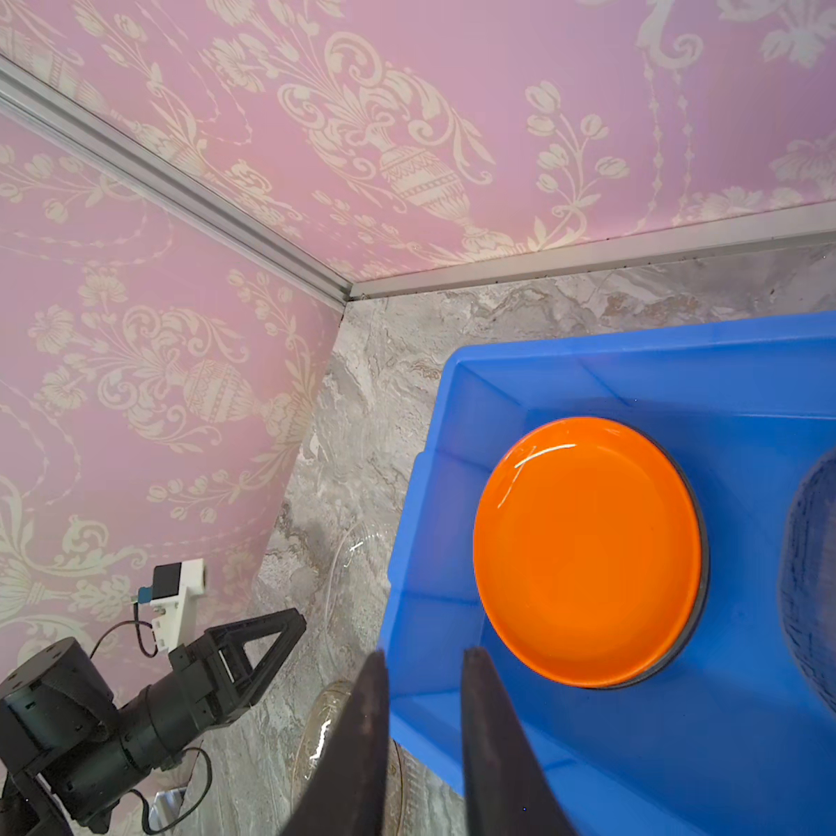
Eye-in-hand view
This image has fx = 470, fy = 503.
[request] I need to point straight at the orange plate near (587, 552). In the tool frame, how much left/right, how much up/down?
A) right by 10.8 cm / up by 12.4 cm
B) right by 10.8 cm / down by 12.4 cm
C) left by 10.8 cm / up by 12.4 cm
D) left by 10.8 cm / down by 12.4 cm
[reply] B) right by 10.8 cm / down by 12.4 cm
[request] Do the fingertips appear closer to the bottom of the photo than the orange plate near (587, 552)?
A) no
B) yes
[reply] B) yes
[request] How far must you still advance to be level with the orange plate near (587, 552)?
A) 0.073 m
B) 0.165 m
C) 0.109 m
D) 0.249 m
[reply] B) 0.165 m
